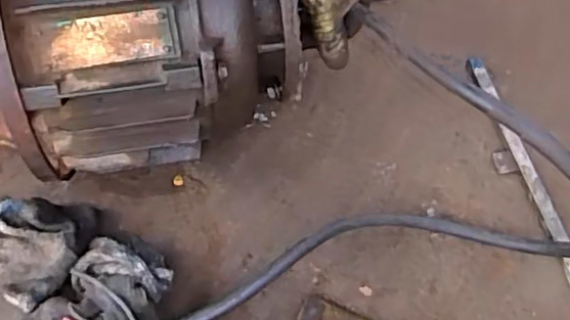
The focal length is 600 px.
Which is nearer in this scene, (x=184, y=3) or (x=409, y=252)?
(x=184, y=3)

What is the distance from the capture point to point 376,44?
58.1cm

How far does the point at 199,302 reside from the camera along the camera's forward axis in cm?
44.0

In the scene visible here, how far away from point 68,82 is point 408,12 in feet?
1.20

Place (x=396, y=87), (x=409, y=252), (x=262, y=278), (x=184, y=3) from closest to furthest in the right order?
(x=184, y=3), (x=262, y=278), (x=409, y=252), (x=396, y=87)

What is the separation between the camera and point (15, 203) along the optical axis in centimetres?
41.8

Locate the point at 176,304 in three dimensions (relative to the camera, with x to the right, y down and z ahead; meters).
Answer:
(-0.076, 0.102, 0.435)

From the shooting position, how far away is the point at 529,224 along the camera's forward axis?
486 mm

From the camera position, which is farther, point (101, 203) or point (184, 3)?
point (101, 203)

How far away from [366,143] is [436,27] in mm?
158

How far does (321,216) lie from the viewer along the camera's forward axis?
0.48 meters

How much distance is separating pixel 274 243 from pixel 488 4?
1.170ft

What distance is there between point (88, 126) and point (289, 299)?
7.30 inches

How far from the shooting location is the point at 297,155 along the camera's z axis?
0.52m

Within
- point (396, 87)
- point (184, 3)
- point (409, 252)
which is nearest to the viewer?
point (184, 3)

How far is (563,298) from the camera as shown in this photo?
17.61 inches

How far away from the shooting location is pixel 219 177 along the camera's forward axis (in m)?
0.50

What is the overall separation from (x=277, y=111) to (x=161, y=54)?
0.18 meters

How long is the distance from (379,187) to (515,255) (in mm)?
121

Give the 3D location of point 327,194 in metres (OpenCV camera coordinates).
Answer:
(0.036, 0.028, 0.491)

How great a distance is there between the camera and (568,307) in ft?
1.46

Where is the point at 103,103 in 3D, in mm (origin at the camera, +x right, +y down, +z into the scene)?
(-113, -36, 386)

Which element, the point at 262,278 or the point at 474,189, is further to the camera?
the point at 474,189
